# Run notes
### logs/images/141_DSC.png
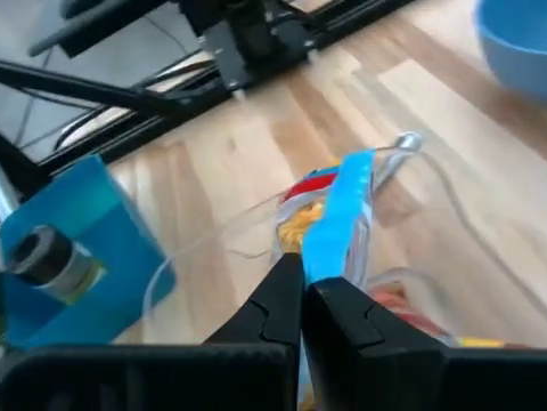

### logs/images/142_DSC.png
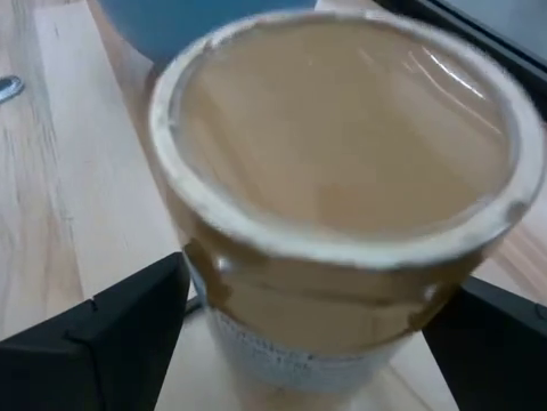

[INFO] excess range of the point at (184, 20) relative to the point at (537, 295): 2.8cm.
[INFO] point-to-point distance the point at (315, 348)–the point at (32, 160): 19.5cm.
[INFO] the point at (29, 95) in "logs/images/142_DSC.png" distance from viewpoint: 23.7cm.
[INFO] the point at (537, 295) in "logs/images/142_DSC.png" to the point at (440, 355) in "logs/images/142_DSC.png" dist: 9.7cm.
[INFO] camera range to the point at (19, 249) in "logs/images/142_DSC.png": 16.7cm.
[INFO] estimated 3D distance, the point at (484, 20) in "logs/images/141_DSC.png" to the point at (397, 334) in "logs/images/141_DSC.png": 33.1cm.
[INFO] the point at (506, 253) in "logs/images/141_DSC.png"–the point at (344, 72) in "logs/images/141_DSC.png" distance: 27.7cm.
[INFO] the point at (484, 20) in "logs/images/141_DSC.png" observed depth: 30.2cm.
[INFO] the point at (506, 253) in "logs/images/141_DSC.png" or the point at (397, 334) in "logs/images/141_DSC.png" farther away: The point at (506, 253) in "logs/images/141_DSC.png".
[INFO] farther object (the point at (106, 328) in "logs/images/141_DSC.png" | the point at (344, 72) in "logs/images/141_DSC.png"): The point at (344, 72) in "logs/images/141_DSC.png".
